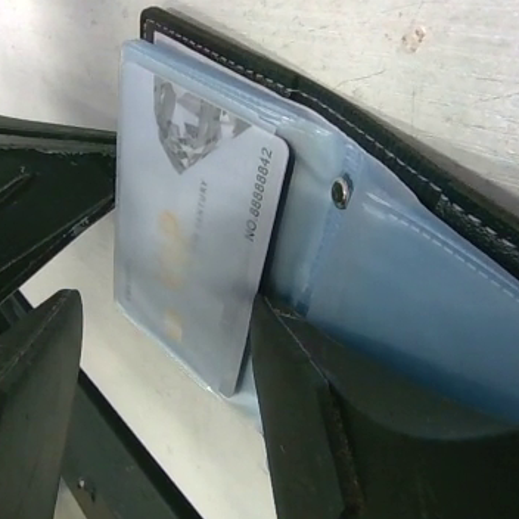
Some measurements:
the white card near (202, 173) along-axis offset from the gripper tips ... 0.022 meters
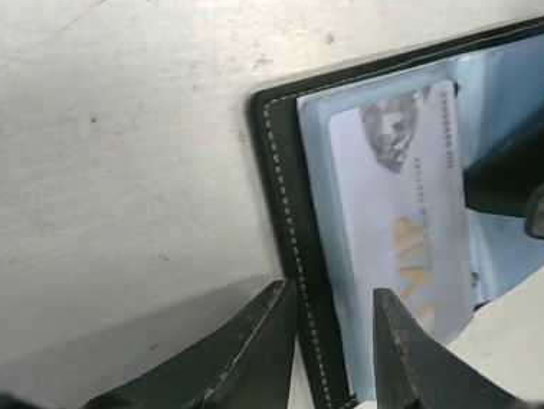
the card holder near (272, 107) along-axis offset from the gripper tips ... 0.035 meters
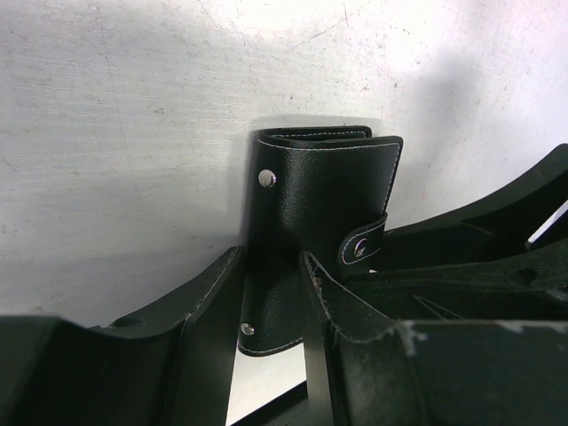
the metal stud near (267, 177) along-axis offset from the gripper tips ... 0.014 meters
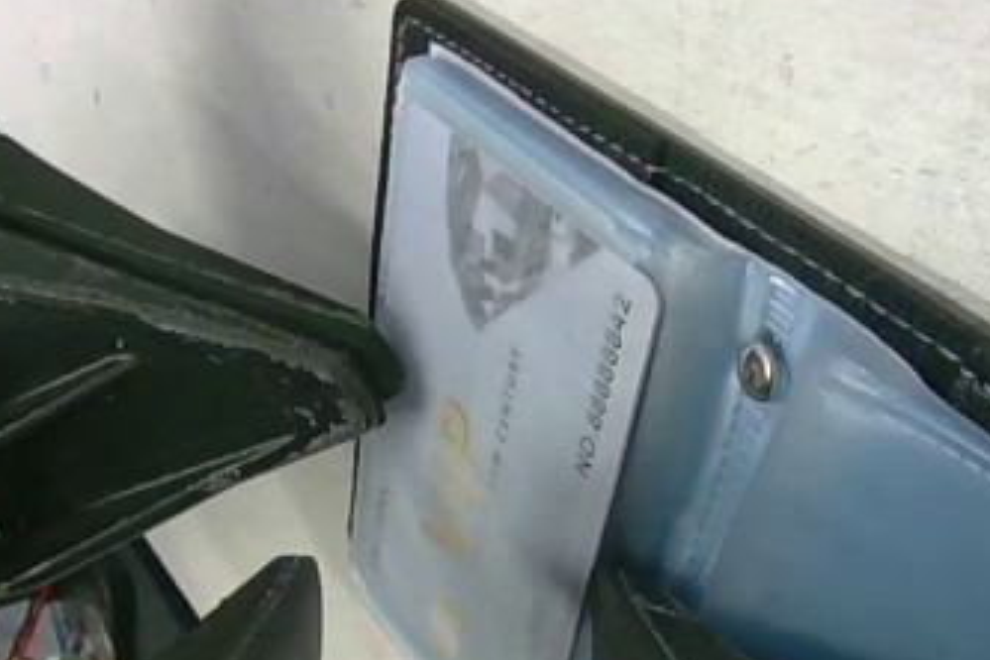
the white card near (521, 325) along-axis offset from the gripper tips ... 0.023 meters
